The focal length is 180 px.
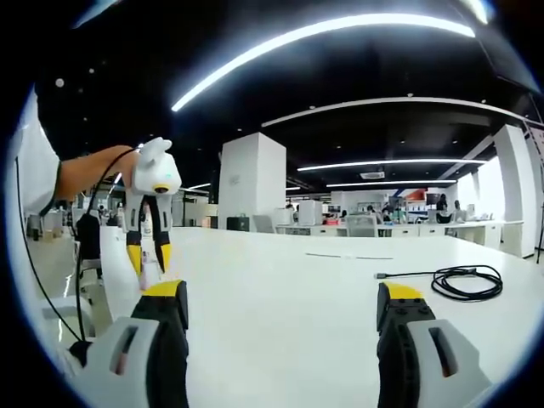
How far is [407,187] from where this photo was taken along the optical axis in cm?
491.7

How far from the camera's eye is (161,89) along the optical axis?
6.007 ft

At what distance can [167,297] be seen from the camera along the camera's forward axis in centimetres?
7.6

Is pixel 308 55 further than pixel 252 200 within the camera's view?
No

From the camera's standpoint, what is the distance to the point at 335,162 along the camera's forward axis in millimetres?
4907

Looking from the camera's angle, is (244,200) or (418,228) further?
(244,200)

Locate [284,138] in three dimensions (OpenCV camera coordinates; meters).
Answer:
(0.039, -1.532, 3.820)

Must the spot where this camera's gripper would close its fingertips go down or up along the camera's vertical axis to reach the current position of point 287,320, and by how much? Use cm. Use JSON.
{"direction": "down", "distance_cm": 8.5}

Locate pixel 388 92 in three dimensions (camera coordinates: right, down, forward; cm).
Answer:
(161.2, -176.3, 197.1)

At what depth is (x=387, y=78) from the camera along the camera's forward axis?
1.708 meters

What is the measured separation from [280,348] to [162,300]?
0.404 ft

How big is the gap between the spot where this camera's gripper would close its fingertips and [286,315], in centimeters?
11.4

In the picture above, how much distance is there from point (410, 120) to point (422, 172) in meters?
3.084

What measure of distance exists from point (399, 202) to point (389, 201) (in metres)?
0.344

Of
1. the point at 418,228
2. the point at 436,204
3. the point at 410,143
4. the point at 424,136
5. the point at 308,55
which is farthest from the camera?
the point at 436,204

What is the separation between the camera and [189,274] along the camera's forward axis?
0.337 meters

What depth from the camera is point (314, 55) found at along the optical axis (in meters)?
1.591

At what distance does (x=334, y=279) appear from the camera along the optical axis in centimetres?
34.3

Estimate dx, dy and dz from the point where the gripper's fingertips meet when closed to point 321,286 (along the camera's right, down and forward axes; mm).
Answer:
(61, 92, 177)

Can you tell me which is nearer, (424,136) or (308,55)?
(308,55)

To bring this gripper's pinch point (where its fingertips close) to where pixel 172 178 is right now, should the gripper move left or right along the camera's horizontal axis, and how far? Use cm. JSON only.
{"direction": "left", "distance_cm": 16.7}

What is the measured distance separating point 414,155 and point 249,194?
14.393ft

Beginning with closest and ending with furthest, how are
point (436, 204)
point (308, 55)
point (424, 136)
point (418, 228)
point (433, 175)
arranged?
point (308, 55), point (418, 228), point (424, 136), point (436, 204), point (433, 175)

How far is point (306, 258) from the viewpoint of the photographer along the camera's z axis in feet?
1.789

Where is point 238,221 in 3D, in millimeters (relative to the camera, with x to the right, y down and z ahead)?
(-764, 243, 3041)

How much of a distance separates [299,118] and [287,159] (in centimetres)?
188.6

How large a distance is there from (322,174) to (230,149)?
2993mm
